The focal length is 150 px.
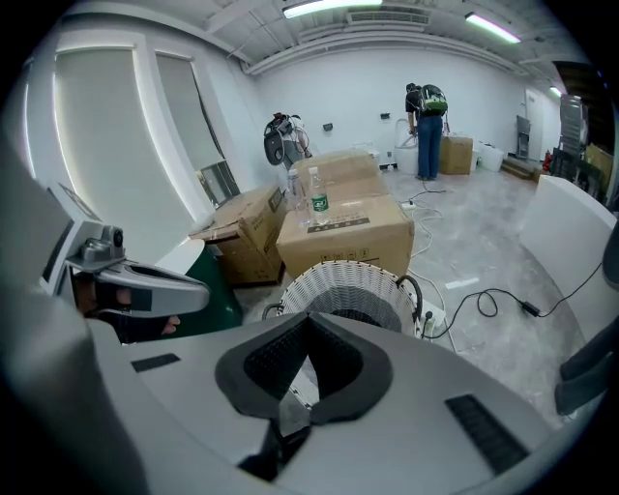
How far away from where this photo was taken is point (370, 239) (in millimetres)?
515

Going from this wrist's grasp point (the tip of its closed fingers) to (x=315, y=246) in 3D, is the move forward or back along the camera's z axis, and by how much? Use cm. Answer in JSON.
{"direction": "forward", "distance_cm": 44.9}

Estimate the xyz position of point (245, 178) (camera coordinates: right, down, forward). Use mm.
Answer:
(-854, -852, 1725)

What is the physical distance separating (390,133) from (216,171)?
9.839 feet

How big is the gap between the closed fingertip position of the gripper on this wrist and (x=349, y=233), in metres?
0.44

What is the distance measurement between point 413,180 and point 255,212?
2324 millimetres

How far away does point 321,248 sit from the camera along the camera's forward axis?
558 mm

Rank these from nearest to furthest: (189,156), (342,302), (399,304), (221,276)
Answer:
(399,304) → (342,302) → (221,276) → (189,156)

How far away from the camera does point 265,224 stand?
867mm

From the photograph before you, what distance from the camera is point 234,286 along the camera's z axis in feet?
3.36

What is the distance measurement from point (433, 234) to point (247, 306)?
147.4 cm

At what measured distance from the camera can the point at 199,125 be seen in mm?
1168

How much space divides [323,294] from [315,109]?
310.9 cm

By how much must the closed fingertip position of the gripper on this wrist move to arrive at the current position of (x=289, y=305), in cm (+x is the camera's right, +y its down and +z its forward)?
(-5.9, 14.6, 33.4)

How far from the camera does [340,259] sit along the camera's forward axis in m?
0.58

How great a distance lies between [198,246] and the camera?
65.9 centimetres

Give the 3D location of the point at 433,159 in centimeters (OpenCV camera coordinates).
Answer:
(171.4, -117.8, 150.4)

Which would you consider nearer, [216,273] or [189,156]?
[216,273]

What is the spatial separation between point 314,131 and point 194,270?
9.827 feet

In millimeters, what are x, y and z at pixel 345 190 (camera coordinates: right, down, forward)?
(195, -292, 773)

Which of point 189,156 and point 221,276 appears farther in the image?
point 189,156

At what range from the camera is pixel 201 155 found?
1.27 metres

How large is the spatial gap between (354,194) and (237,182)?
167.5 centimetres

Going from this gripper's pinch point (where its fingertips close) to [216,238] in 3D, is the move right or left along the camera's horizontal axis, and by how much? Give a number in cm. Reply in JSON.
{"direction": "left", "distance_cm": 51.6}

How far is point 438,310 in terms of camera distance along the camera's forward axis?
531 mm

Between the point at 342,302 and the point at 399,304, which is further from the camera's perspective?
the point at 342,302

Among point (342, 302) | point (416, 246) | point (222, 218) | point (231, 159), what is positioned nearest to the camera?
point (342, 302)
